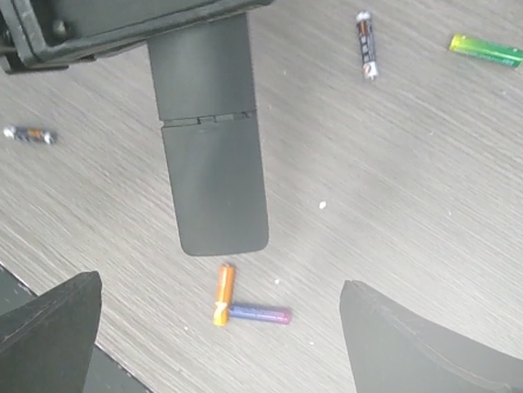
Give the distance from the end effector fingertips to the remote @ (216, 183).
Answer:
That's about 0.048 m.
